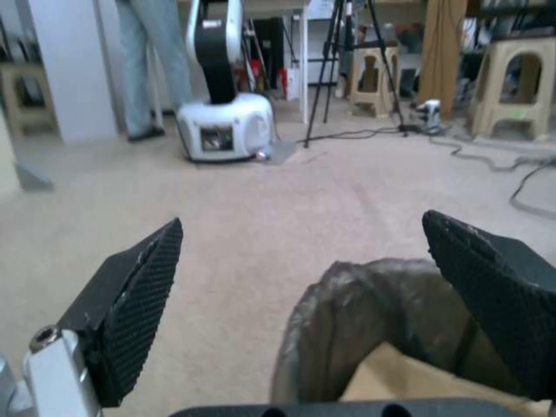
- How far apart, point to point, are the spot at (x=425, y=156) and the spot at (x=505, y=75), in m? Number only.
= 0.789
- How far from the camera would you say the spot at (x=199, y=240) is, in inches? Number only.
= 35.4
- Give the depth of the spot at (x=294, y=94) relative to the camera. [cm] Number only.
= 339.0
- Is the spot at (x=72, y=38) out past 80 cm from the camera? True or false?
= True.
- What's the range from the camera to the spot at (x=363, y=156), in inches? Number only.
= 61.5
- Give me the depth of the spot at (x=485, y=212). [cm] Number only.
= 97.5
